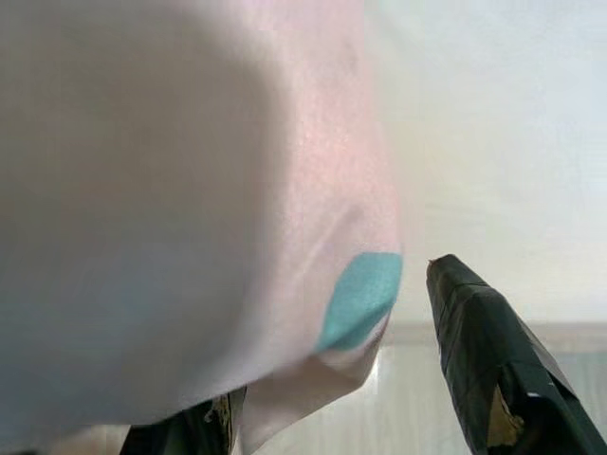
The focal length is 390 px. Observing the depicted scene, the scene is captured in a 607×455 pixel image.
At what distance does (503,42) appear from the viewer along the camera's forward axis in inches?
11.85

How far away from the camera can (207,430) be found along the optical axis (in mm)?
69

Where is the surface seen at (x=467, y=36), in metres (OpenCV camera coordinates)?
(0.127, -0.146, 0.295)

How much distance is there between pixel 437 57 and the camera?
0.287 m

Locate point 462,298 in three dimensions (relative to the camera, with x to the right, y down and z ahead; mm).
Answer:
(33, 16, 79)

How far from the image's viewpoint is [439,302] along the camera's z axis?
0.091 m

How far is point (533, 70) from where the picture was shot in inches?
11.91

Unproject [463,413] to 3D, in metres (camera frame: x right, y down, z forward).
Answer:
(0.031, 0.038, 0.075)

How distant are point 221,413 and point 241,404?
0.034 feet

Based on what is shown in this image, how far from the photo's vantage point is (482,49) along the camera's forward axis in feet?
0.972

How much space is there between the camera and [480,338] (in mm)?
70

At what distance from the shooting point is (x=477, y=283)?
83 mm

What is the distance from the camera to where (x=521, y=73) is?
0.300 metres
